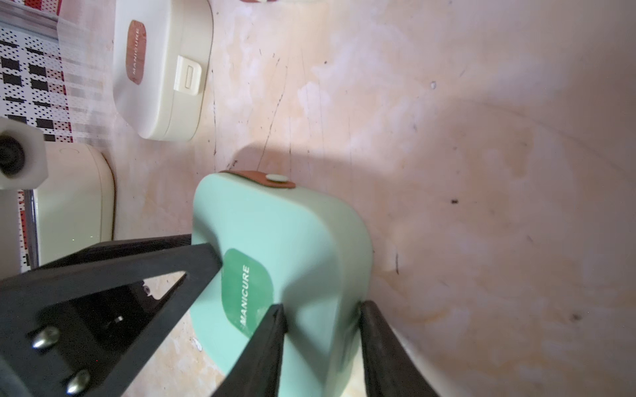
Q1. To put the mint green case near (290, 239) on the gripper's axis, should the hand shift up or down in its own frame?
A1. Up

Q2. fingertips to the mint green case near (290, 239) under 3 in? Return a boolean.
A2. True

